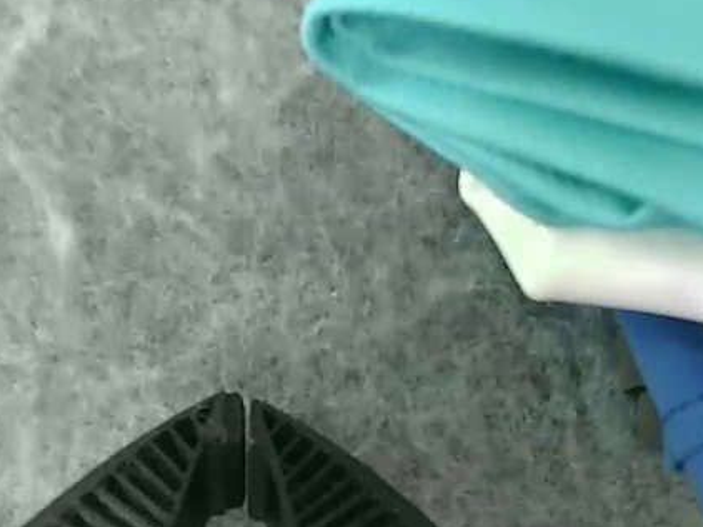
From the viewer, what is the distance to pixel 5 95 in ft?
0.443

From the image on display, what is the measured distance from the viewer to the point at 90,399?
0.422ft

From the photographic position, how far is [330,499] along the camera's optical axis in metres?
0.100

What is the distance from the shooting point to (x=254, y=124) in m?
0.136

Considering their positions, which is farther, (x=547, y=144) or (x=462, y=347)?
(x=462, y=347)

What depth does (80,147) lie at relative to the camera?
5.29 inches

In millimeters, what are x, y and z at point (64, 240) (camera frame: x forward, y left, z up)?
(132, 51, 4)

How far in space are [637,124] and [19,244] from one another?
0.104 meters

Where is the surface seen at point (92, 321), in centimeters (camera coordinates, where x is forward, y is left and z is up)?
(13.0, 4.6, -1.0)

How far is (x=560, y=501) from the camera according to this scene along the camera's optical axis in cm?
13.0

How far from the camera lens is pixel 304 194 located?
0.135 metres

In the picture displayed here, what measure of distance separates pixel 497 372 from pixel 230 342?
0.154ft

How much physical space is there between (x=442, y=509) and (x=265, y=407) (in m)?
0.036

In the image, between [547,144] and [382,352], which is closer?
[547,144]

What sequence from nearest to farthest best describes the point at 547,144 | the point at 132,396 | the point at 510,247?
the point at 547,144
the point at 510,247
the point at 132,396

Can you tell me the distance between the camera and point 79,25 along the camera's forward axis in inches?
5.40

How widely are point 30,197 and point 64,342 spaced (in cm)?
2.7

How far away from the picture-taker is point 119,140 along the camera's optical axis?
0.135 m

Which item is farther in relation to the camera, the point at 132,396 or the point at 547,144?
the point at 132,396

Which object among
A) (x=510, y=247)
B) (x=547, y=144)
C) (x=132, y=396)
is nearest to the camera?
(x=547, y=144)

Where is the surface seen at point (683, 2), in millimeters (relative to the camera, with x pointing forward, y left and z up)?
(71, -30, 23)

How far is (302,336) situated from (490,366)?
33mm
